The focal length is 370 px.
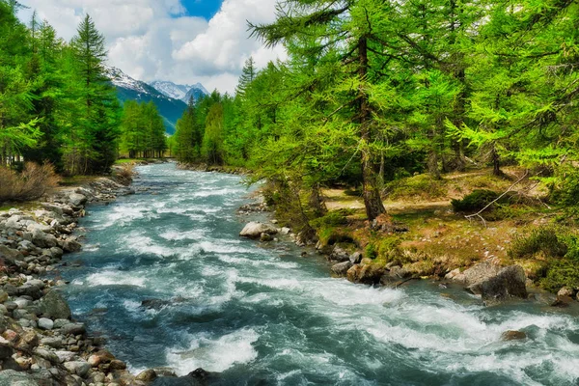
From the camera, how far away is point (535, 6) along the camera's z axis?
7.47m

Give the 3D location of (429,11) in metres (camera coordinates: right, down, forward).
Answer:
(7.50, -9.71, 19.83)

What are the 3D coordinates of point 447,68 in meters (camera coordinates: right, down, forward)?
(6.20, -4.91, 14.59)

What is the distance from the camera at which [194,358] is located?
7.70m

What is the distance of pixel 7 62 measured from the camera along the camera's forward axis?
2245 centimetres

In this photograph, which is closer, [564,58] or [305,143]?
[564,58]

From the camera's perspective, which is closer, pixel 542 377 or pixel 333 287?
pixel 542 377

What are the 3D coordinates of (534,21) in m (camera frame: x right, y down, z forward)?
(5.26, -3.68, 7.98)

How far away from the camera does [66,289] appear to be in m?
11.0

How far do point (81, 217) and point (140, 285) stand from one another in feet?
40.8

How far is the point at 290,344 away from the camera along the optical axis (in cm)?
834

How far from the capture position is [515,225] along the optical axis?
40.4ft

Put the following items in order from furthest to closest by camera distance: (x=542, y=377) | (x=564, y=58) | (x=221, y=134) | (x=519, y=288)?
1. (x=221, y=134)
2. (x=519, y=288)
3. (x=564, y=58)
4. (x=542, y=377)

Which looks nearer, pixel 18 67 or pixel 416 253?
pixel 416 253

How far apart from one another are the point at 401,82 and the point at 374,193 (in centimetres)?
469

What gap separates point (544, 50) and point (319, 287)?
29.3ft

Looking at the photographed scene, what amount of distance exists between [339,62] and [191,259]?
9.38 meters

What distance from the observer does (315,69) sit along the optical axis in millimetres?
18406

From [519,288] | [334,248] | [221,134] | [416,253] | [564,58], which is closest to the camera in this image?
[564,58]

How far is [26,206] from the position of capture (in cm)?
1939

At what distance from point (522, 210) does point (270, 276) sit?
7.66m

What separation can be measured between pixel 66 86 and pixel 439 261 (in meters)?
29.9

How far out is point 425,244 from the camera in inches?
492
